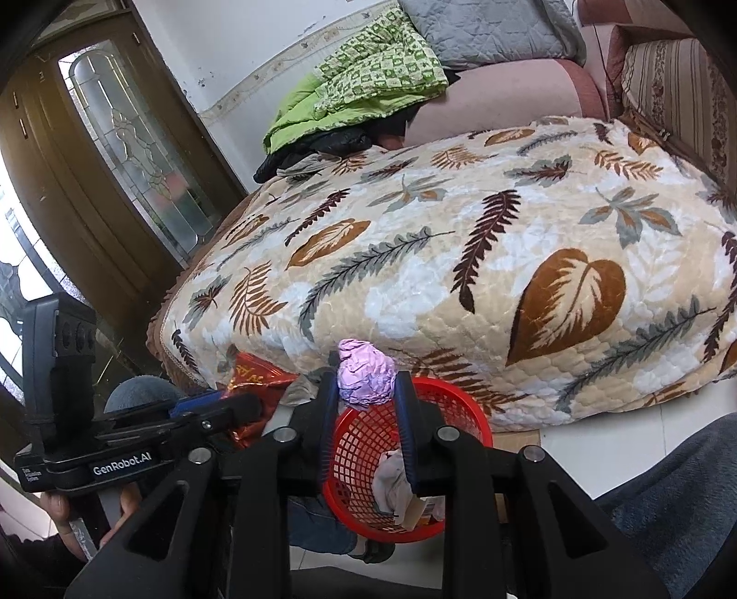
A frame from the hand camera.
How far away does the point at (591, 415) sit from the point where this was shot? Answer in inches. Number only.
=> 11.4
camera to the point at (373, 486) distance pls
Answer in inches. Number only.
=> 13.3
Work out how far the point at (535, 400) is from the camera's viewpoint. Answer in inches. Number only.
=> 12.2
depth check: the point at (232, 140) vs the point at (314, 328), which is farther
=> point at (232, 140)
Please tell me the depth of the point at (450, 368) as seen from the camera. Answer in inches. Number only.
=> 12.9
How far back from the lens is the point at (596, 405)? Answer in inches. Number only.
=> 10.7
